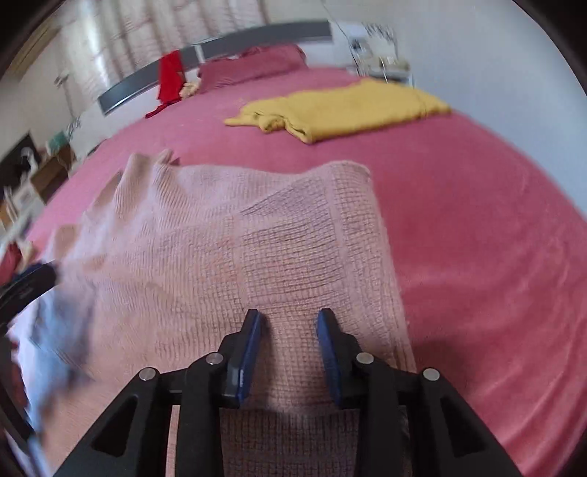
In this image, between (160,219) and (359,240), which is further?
(160,219)

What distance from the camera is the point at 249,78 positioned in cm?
102.0

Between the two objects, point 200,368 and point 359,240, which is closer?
point 200,368

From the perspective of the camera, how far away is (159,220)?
0.186 metres

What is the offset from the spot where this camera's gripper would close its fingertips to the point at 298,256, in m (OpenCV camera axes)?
(0.004, -0.034, 0.003)

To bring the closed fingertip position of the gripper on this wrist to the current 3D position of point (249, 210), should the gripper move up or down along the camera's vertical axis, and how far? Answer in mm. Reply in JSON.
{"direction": "up", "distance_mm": 68}

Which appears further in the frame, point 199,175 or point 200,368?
point 199,175

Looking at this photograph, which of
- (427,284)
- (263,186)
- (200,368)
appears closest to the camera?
(200,368)

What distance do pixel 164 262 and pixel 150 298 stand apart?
0.101 ft

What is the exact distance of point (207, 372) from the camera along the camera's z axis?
0.066 metres

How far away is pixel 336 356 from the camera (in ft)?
0.248

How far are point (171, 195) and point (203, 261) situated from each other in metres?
0.098

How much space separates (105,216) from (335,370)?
299 millimetres

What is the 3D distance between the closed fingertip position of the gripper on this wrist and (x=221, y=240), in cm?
7.2

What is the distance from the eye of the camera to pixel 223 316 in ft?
0.409

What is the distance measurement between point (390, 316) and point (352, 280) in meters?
0.028

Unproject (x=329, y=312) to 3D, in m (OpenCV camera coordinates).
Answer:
(0.019, 0.028, 0.106)

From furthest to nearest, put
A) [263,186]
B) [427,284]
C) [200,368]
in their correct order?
[263,186]
[427,284]
[200,368]

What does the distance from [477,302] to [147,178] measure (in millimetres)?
341

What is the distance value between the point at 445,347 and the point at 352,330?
0.055m

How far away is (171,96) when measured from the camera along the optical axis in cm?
113.5

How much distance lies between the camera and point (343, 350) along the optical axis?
0.078m

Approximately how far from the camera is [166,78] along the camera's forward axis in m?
1.077

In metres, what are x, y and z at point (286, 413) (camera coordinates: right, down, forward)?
(-0.001, 0.077, 0.090)

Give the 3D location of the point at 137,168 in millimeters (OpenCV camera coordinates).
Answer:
(-198, -110, 234)

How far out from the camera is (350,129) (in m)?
0.234

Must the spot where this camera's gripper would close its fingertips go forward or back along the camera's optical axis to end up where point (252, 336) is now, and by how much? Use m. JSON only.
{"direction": "back", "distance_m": 0.037}
